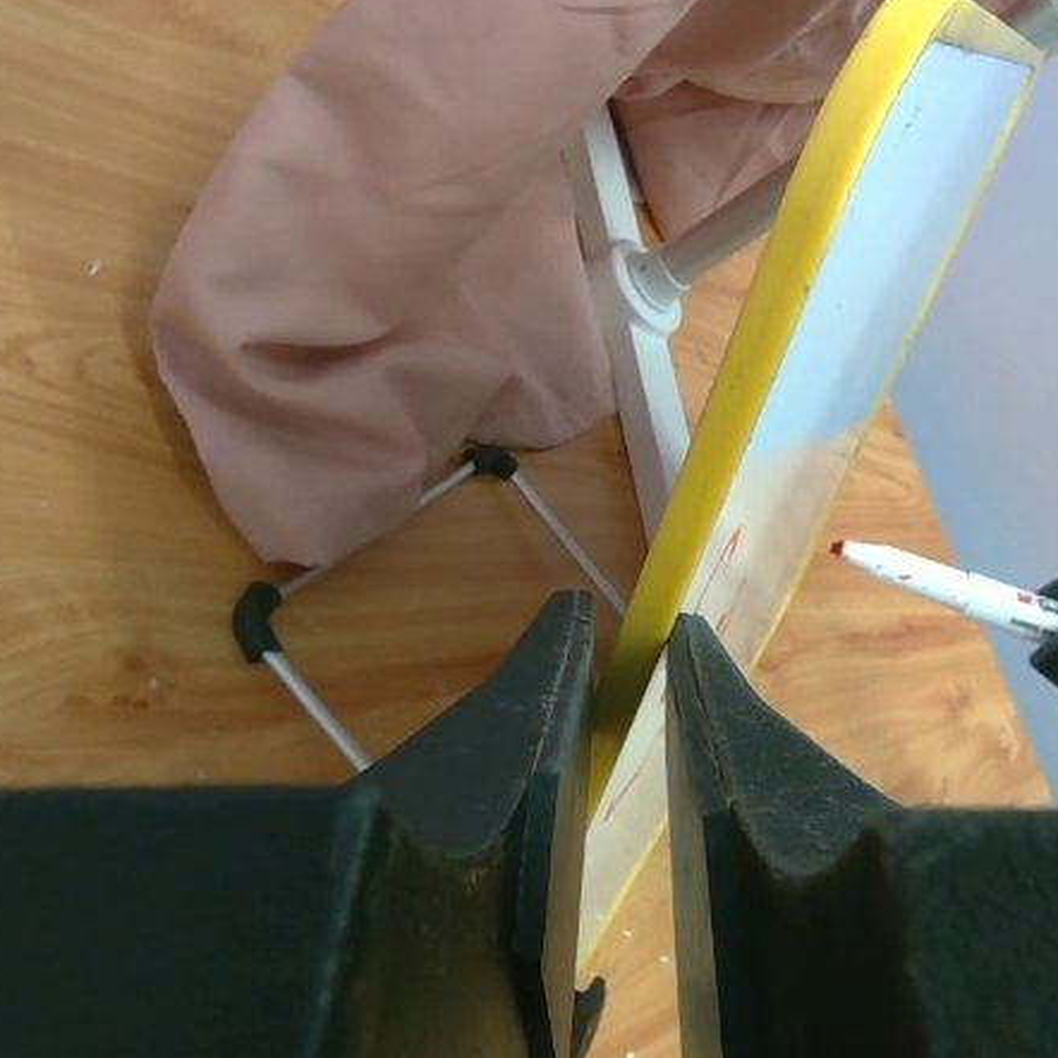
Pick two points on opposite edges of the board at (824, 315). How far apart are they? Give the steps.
Real size: about 11.7 cm
Edge pixels: (594, 809), (971, 2)
Apparent size = sqrt((971 - 594)^2 + (809 - 2)^2) = 891 px
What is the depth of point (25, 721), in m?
0.25
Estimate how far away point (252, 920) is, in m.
0.03
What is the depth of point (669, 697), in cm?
12.7
